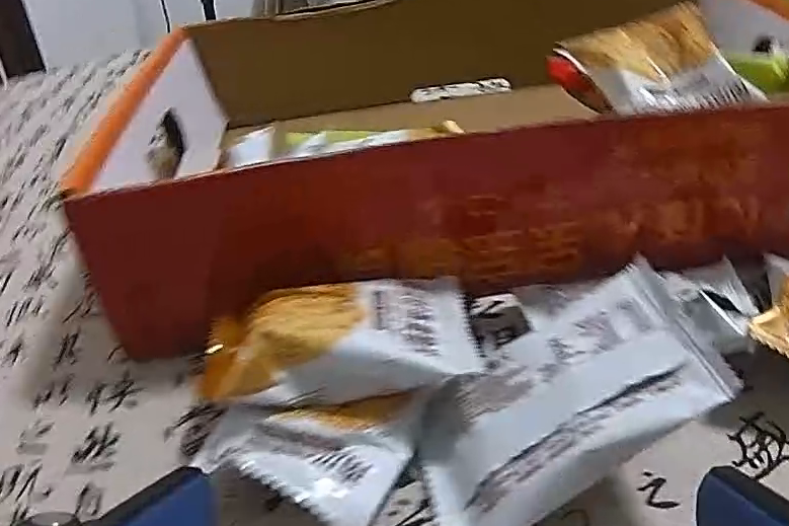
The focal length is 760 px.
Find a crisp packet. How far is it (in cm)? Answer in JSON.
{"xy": [314, 346], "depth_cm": 20.7}
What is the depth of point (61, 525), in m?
0.091
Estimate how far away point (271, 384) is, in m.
0.206
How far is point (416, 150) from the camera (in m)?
0.230
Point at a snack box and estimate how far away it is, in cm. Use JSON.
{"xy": [545, 191], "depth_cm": 24.7}
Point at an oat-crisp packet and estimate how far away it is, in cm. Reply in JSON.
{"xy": [337, 460], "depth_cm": 19.9}
